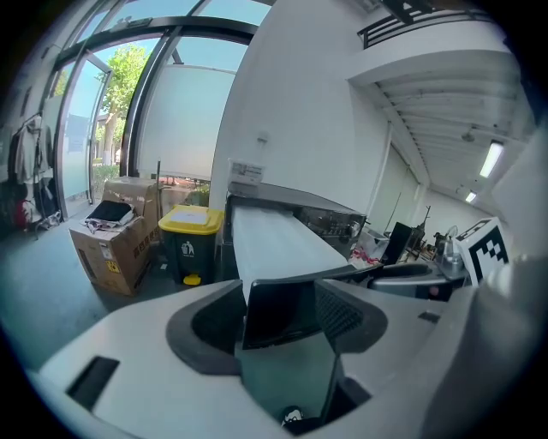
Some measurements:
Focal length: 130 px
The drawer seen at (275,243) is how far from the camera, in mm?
157 mm
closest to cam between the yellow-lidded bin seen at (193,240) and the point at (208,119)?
The yellow-lidded bin seen at (193,240)
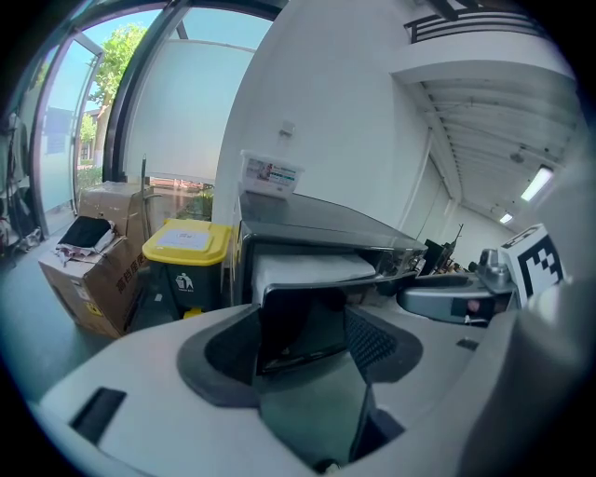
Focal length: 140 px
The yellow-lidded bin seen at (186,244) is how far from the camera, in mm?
487 mm
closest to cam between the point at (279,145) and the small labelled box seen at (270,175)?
The small labelled box seen at (270,175)
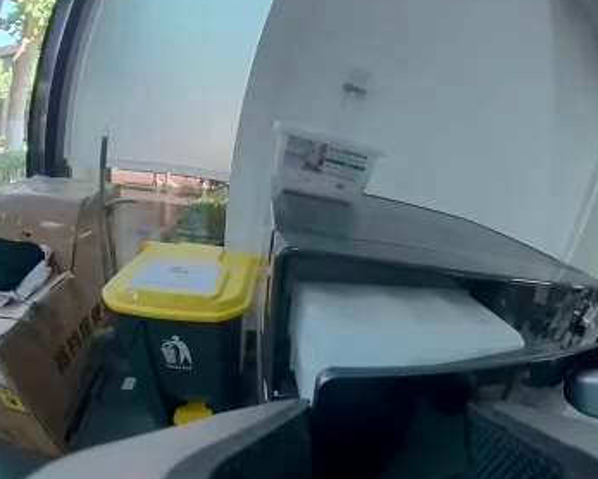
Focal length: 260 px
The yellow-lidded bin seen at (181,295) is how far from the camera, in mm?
608 mm
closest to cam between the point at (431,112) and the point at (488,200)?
The point at (431,112)
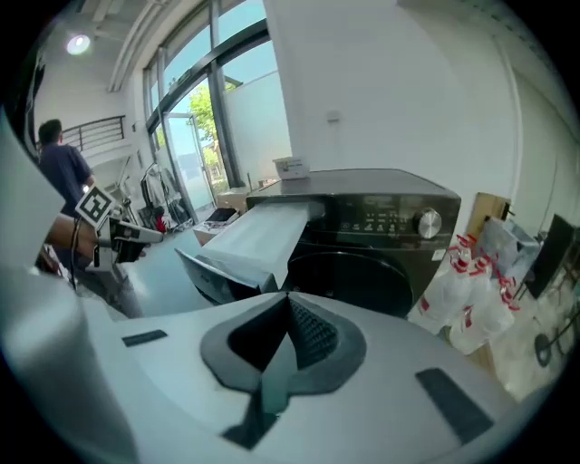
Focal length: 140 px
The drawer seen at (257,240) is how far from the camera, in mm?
222 mm
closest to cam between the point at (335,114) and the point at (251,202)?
The point at (251,202)
